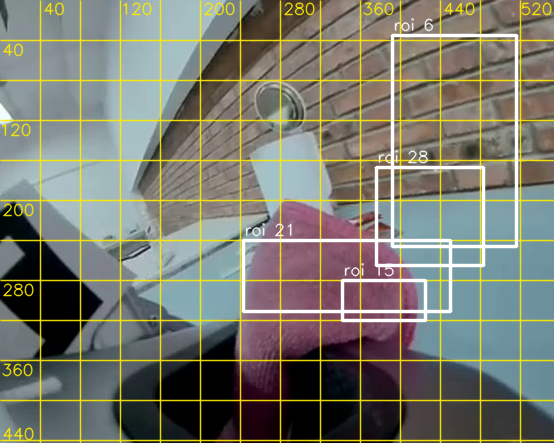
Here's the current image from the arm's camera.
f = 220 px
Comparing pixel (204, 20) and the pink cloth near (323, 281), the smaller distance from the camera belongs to the pink cloth near (323, 281).
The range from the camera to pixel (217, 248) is 73.7 cm.
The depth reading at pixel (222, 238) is 77.9 cm.
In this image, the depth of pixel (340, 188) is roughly 60.4 cm.
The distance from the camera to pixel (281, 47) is 53.0 cm.
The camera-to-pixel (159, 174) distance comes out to 189.3 cm.
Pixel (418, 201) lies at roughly 42.9 cm from the camera.
